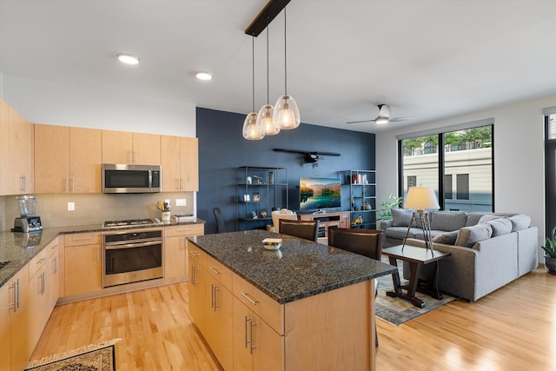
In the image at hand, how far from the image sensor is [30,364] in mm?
2145

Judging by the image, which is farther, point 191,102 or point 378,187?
point 378,187

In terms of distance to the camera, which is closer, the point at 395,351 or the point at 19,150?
the point at 395,351

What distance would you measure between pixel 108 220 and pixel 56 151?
42.5 inches

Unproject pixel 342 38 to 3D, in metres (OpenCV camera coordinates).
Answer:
(0.60, -1.36, 2.55)

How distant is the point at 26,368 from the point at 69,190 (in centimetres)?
202

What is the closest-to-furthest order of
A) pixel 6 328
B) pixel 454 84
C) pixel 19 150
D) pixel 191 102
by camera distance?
1. pixel 6 328
2. pixel 19 150
3. pixel 454 84
4. pixel 191 102

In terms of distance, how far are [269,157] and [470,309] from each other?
389cm

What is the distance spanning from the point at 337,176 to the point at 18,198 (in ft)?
18.3

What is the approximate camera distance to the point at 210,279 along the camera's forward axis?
212cm

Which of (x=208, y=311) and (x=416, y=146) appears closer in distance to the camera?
(x=208, y=311)

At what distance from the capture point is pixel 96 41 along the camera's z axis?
2564 millimetres

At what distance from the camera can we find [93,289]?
336cm

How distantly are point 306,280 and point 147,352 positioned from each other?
1.76 meters

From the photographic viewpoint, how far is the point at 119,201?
3938 millimetres

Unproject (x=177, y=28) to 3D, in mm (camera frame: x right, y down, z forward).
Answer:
(-864, -1355, 2367)

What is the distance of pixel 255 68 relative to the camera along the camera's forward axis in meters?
3.19

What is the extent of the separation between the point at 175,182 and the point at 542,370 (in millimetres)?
4340

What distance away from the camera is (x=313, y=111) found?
16.7ft

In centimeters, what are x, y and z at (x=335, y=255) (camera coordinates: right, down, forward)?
(42, 51, 202)

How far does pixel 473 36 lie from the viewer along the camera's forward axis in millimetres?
2535

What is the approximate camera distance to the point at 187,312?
303 cm

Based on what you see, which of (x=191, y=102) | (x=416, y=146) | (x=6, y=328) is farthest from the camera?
(x=416, y=146)
